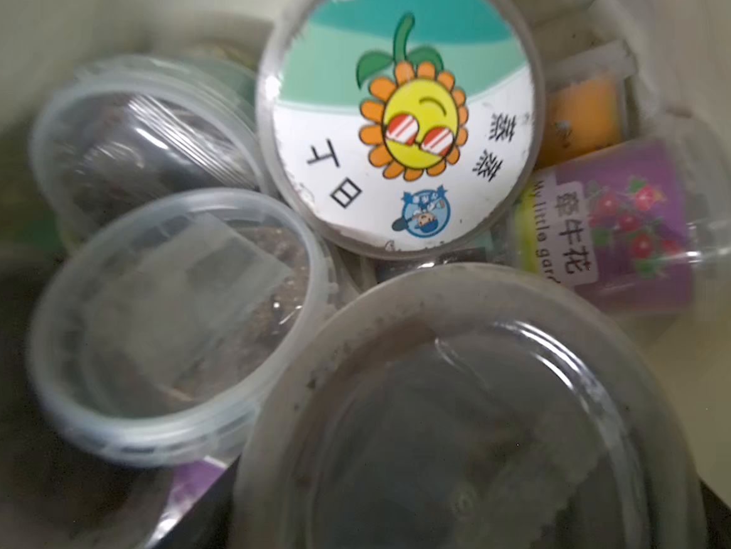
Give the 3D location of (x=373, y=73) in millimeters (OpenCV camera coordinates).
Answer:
(3, -53, 117)

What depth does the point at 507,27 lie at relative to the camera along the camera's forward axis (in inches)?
4.37

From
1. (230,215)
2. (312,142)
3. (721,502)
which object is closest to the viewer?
(721,502)

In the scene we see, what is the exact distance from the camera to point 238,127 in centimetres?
13.6

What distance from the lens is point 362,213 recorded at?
0.137 metres

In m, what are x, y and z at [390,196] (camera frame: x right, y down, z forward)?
(0.009, -0.023, 0.136)

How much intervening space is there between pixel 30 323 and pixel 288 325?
0.227 ft

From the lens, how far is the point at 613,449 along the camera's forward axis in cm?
6.7

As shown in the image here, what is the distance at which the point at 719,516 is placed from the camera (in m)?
0.057

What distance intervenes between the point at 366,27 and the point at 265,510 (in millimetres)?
103

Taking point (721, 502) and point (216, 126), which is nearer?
point (721, 502)

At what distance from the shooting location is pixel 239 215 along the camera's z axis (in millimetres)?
149

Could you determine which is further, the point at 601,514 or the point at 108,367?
the point at 108,367

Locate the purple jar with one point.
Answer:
[627,223]

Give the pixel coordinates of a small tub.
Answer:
[178,322]

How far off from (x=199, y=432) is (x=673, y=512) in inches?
4.31

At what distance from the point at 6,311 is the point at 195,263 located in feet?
0.149

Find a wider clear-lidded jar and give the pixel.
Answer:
(471, 447)

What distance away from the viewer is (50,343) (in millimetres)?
135

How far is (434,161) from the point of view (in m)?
0.131
